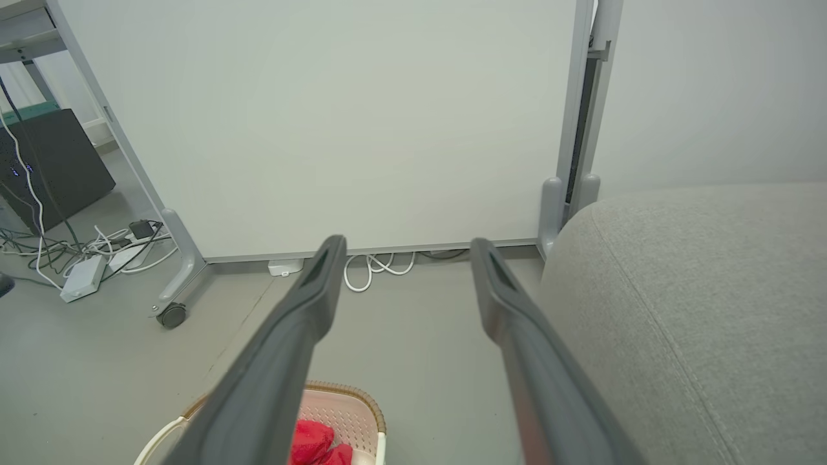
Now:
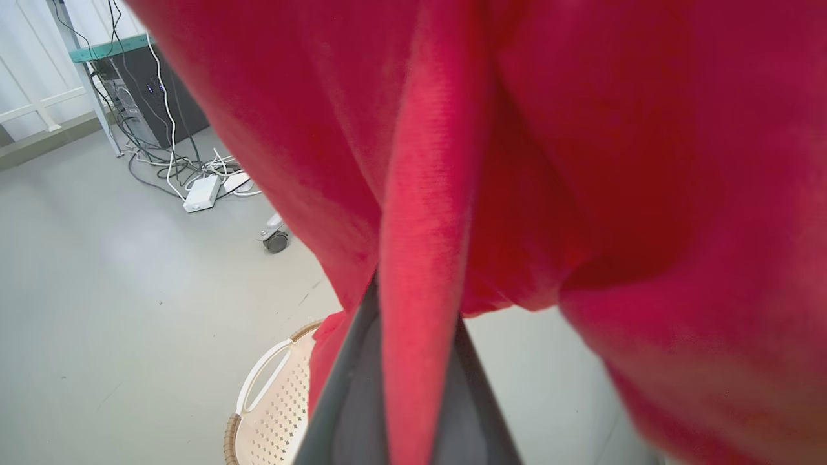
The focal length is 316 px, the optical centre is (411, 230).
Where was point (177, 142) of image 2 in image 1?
[48, 227]
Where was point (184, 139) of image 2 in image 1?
[58, 223]
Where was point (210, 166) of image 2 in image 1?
[93, 247]
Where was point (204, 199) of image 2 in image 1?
[86, 284]
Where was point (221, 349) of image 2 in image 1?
[114, 449]
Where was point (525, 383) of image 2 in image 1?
[446, 399]
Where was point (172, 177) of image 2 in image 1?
[44, 267]
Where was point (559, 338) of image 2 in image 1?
[471, 346]
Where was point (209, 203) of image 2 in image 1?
[92, 287]
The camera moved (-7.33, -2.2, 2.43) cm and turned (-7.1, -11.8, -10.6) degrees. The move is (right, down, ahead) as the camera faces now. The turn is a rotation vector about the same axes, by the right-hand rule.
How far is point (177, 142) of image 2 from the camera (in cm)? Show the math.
Same point in image 1: (48, 227)
Lens distortion: too large to triangulate
Estimated depth ≈ 159.8 cm
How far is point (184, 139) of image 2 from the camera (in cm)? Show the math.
Same point in image 1: (58, 223)
Lens distortion: too large to triangulate
Estimated depth ≈ 164.8 cm
